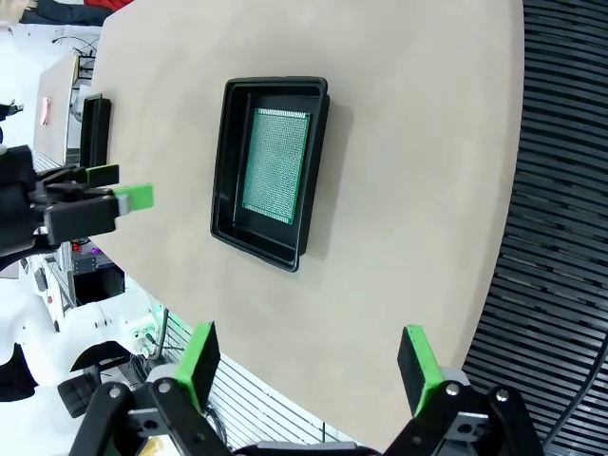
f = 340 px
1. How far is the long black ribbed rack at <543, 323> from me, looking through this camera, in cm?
21
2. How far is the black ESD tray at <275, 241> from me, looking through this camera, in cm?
38
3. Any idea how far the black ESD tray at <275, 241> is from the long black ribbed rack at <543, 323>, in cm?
28
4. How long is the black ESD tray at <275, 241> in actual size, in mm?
191
